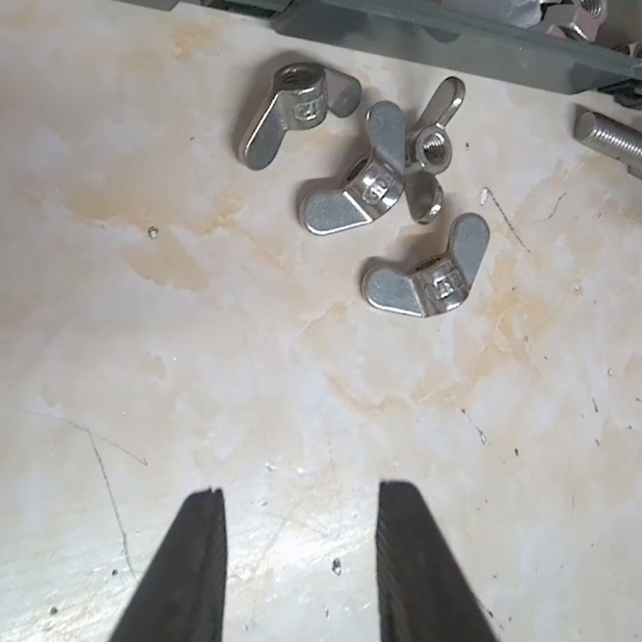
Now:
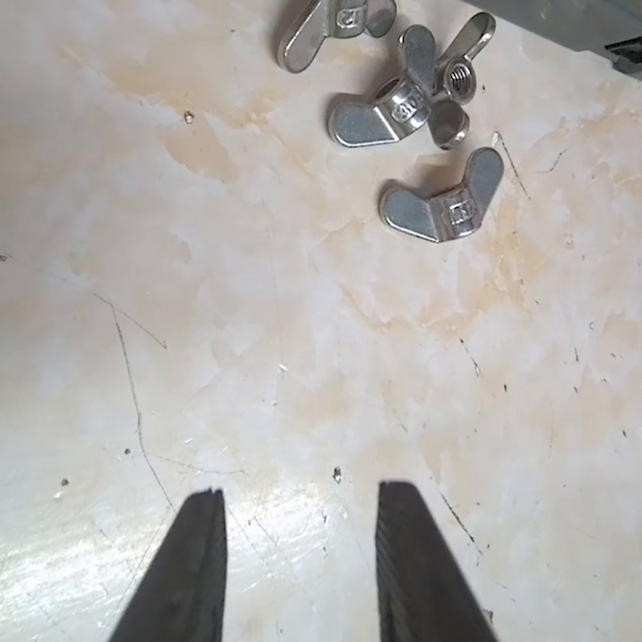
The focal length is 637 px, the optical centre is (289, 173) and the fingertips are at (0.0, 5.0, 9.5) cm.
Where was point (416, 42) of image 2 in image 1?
[382, 119]
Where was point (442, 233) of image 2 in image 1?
[427, 307]
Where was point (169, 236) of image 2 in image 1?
[141, 353]
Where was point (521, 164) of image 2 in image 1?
[516, 216]
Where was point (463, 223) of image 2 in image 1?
[449, 296]
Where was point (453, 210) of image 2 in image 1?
[437, 284]
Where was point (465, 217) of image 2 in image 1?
[450, 290]
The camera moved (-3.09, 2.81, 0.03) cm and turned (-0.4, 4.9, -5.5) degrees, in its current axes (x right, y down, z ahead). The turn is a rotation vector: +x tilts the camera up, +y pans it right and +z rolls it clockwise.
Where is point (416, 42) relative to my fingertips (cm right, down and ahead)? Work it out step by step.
Same point in image 1: (382, 119)
Lens distortion: small
With the camera's turn undone = (382, 119) rotated by (0.4, -4.9, 5.5) degrees = (332, 122)
Shift in x = 332 - 416 = -84 px
Pixels from centre = 332 - 289 = 43 px
Depth = (focal length * move right - pixels from centre * move ahead) / shift = (637 * (-3.09) - 43 * 0.03) / (-84) = (-1968.33 - 1.29) / (-84) = -1969.62 / (-84) = 23.4 cm
Right of the camera ~ 4.7 cm
Down from the camera ~ -4.5 cm
From the fingertips = (right, down, depth) - fingertips = (4.7, -4.5, 23.4) - (0.0, 5.0, 9.5) = (4.7, -9.5, 13.9) cm
Between the fingers? no
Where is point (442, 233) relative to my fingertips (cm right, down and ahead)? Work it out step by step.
Same point in image 1: (427, 307)
Lens distortion: small
With the camera's turn undone = (427, 307) rotated by (0.4, -4.9, 5.5) degrees = (358, 310)
Shift in x = 358 - 442 = -84 px
Pixels from centre = 358 - 289 = 69 px
Depth = (focal length * move right - pixels from centre * move ahead) / shift = (637 * (-3.09) - 69 * 0.03) / (-84) = (-1968.33 - 2.07) / (-84) = -1970.4 / (-84) = 23.5 cm
Right of the camera = (x - centre x) * depth / focal length = (442 - 289) * 23.5 / 637 = 5.6 cm
Down from the camera = (y - centre y) * depth / focal length = (233 - 173) * 23.5 / 637 = 2.2 cm
From the fingertips = (right, down, depth) - fingertips = (5.6, 2.2, 23.5) - (0.0, 5.0, 9.5) = (5.6, -2.8, 14.0) cm
Between the fingers? no
